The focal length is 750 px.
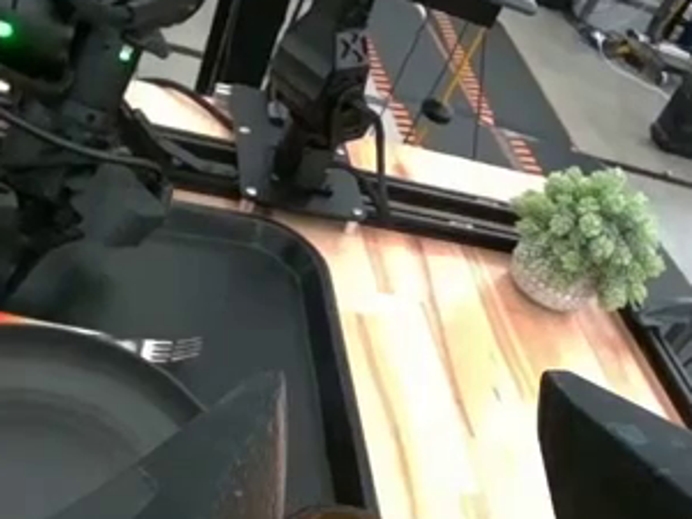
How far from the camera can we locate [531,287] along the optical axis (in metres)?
0.75

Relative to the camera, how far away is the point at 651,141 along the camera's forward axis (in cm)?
387.1

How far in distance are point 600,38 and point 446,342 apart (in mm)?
4665

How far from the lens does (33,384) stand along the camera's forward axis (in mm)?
473

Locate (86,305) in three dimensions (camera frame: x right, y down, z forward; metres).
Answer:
(-0.193, 0.035, 0.559)

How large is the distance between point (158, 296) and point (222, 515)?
1.781 ft

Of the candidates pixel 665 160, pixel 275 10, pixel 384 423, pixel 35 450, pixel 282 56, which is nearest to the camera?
pixel 35 450

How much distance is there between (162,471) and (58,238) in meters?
0.47

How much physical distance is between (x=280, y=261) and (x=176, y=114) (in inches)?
8.85

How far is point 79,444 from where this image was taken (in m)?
0.46

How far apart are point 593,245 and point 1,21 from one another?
50.7 cm

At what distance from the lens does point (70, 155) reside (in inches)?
18.21

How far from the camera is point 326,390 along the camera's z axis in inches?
22.37

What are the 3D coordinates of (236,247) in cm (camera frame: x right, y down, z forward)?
(-9.8, -1.0, 67.0)

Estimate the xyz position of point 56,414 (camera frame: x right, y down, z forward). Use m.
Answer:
(-0.181, 0.097, 0.468)

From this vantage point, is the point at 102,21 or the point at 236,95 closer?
the point at 102,21

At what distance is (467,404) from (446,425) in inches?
1.44

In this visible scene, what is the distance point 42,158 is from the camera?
0.46 meters

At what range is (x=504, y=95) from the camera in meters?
3.63

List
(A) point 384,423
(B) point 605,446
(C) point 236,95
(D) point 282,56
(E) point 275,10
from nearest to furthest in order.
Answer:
(B) point 605,446, (A) point 384,423, (D) point 282,56, (C) point 236,95, (E) point 275,10

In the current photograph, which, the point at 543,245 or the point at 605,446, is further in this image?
the point at 543,245

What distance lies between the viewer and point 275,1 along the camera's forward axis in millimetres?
1125

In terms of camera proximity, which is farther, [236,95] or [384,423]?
[236,95]
